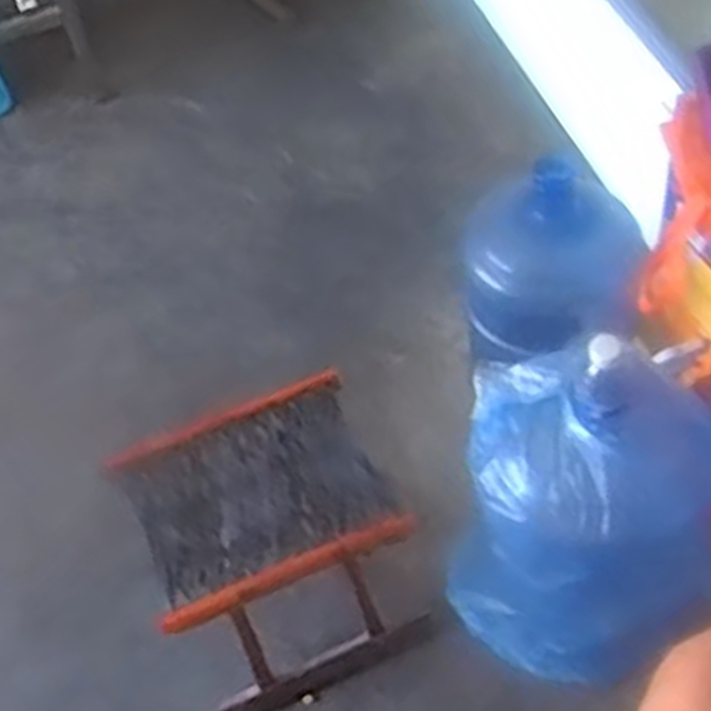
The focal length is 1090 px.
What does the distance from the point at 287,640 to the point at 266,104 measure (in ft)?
3.97

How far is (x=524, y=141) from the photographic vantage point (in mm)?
2020

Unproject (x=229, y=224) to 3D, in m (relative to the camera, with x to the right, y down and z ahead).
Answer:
(-0.234, -0.243, 2.025)

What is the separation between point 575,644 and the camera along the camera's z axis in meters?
1.36

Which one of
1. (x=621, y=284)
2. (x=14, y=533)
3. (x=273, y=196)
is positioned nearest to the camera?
(x=621, y=284)

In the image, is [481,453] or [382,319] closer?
[481,453]

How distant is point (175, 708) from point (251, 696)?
4.14 inches

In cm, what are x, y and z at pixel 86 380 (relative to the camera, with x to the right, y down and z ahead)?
(-42.4, 3.9, 174.5)

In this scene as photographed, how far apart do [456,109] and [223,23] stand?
1.820ft

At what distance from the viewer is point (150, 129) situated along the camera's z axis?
2.26 meters

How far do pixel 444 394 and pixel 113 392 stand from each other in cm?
52.0

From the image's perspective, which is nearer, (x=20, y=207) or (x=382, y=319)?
(x=382, y=319)

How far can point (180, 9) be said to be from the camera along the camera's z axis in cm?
231.9

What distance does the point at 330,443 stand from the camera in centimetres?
137.0

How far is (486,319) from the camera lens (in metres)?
1.47

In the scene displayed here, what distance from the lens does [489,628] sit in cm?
143.6

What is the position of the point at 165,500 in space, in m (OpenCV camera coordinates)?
(-0.227, 0.173, 1.325)

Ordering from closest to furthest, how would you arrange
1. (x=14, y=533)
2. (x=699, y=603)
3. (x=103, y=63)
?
(x=699, y=603) < (x=14, y=533) < (x=103, y=63)

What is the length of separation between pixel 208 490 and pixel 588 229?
0.60 meters

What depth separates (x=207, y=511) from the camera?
1.33 meters

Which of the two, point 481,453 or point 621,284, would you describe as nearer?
point 481,453

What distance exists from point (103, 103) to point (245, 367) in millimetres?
840

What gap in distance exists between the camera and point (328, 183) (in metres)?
2.06
